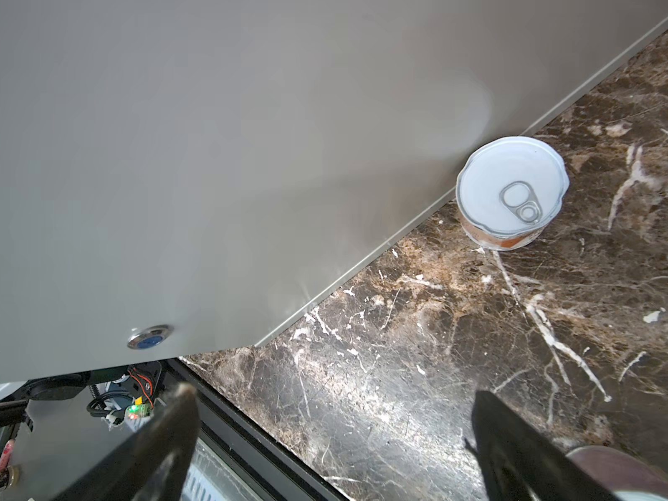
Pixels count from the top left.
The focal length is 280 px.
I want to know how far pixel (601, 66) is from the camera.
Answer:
Approx. 239 mm.
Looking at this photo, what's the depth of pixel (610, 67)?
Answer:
Approx. 240 mm.
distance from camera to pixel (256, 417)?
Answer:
Approx. 353 mm.
